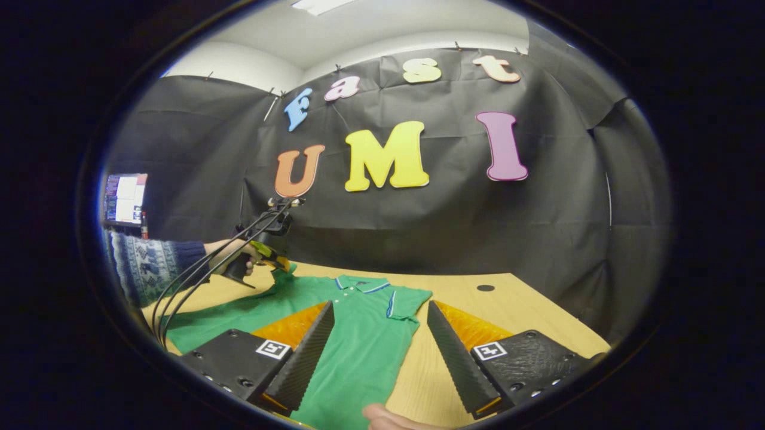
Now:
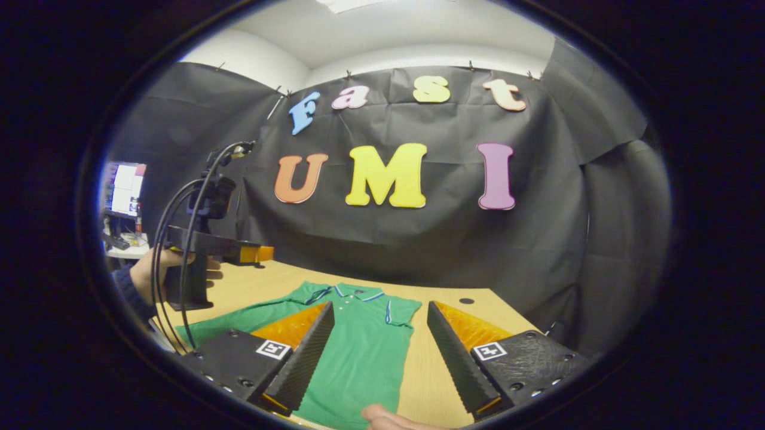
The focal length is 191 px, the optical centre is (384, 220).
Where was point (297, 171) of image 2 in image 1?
[296, 165]
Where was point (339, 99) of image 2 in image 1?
[331, 91]
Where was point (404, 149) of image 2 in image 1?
[400, 128]
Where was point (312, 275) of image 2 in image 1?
[313, 269]
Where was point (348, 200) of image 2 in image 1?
[347, 187]
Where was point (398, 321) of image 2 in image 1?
[401, 314]
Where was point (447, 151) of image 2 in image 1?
[446, 126]
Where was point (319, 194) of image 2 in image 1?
[318, 184]
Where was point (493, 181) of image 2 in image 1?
[500, 150]
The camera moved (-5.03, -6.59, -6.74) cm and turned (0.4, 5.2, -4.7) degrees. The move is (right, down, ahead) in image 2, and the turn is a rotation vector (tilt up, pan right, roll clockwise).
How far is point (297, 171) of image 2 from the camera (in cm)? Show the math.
Same point in image 1: (296, 165)
Lens distortion: too large to triangulate
Depth ≈ 90.0 cm
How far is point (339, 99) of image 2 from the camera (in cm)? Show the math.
Same point in image 1: (331, 91)
Lens distortion: too large to triangulate
Depth ≈ 90.6 cm
